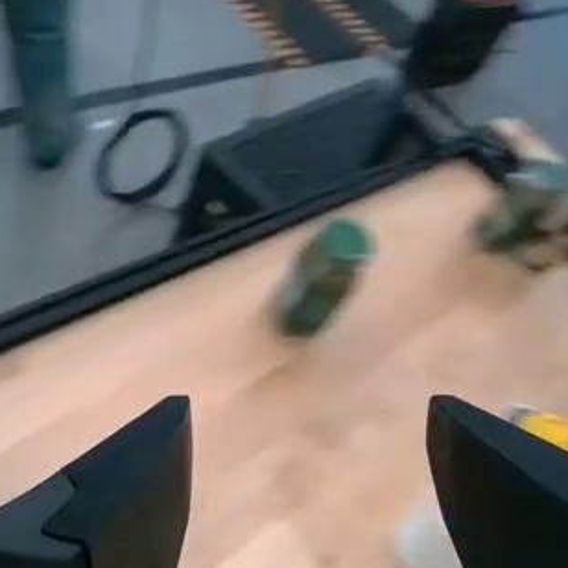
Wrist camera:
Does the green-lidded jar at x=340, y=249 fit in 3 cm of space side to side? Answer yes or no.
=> No.
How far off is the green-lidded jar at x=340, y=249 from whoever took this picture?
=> Around 439 mm.
